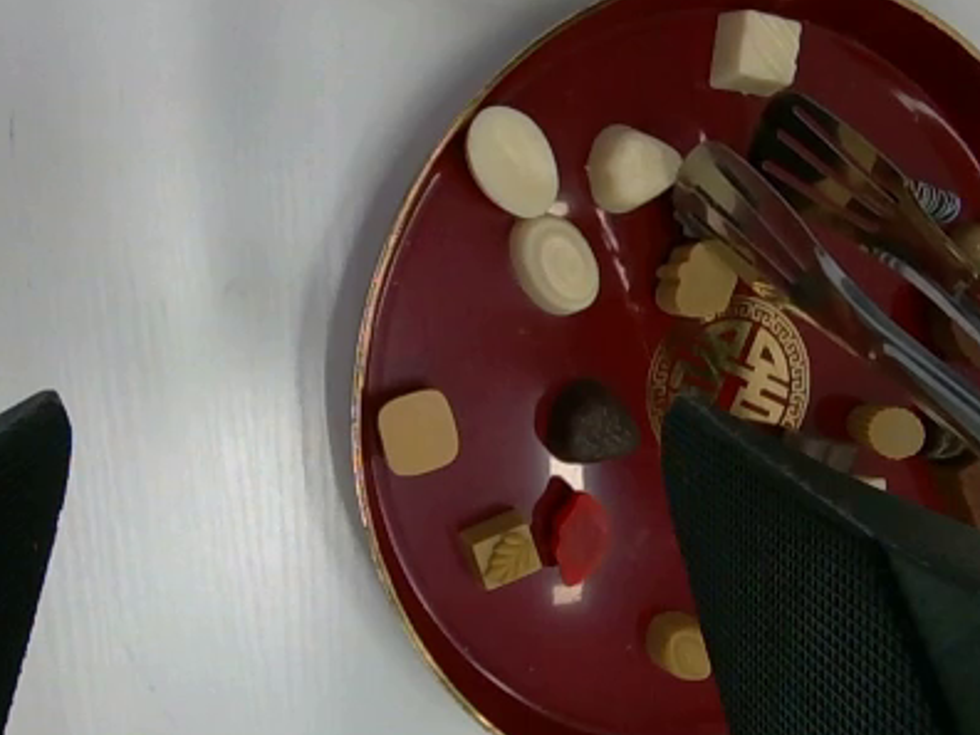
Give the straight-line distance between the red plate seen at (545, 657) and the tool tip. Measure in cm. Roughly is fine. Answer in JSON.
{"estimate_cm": 24}
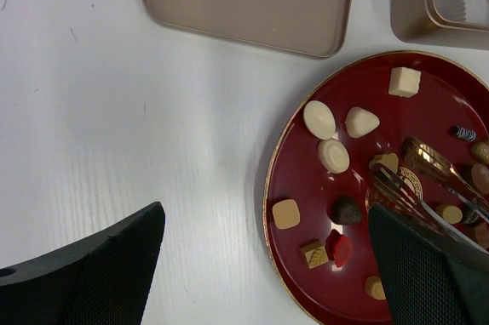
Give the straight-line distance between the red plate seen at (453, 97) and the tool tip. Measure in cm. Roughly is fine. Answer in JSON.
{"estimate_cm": 31}
